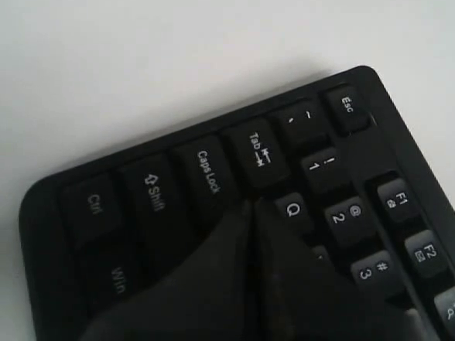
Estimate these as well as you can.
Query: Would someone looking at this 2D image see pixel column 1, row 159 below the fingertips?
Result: no
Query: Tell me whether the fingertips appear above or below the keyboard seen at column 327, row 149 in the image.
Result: below
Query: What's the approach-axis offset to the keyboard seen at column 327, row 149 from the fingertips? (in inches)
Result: 1.0 inches
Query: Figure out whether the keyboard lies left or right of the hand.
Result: right
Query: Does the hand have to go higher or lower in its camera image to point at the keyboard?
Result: up
